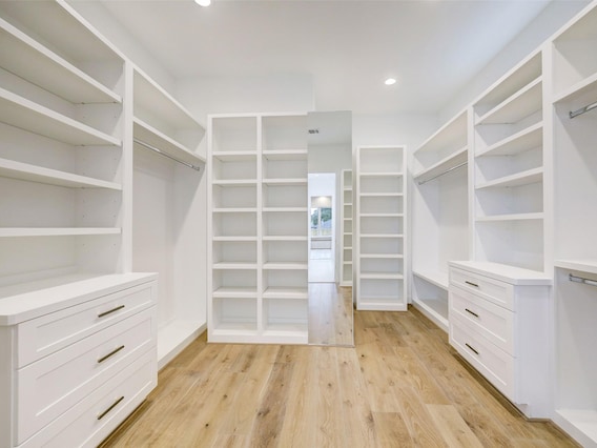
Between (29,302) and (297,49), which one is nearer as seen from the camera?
(29,302)

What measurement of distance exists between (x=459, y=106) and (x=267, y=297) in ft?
11.0

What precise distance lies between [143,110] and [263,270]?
1899mm

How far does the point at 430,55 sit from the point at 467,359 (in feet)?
9.23

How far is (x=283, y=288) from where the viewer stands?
289 centimetres

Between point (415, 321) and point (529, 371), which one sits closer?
point (529, 371)

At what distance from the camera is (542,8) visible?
2.03 meters

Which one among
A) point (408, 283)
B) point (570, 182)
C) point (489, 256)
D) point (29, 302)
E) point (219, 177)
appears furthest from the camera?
point (408, 283)

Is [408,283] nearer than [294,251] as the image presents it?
No

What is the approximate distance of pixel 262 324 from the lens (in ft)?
8.74

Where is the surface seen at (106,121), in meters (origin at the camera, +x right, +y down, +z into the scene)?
(-1.26, -0.67, 1.75)

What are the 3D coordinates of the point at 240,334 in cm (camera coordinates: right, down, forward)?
(-58, 111, 266)

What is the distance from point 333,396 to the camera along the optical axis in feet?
5.92

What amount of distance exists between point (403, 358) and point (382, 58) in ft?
9.48

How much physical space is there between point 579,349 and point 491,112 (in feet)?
5.64

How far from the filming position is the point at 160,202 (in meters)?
2.76

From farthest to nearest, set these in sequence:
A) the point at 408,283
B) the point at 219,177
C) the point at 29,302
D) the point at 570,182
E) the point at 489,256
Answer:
the point at 408,283 → the point at 219,177 → the point at 489,256 → the point at 570,182 → the point at 29,302

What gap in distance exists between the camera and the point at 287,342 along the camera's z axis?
263 cm

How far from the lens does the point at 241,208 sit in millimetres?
2669

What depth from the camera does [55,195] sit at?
5.38ft

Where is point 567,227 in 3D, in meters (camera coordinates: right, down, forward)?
(1.56, 0.02, 1.52)

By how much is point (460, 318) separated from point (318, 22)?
273 centimetres

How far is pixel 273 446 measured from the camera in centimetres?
140
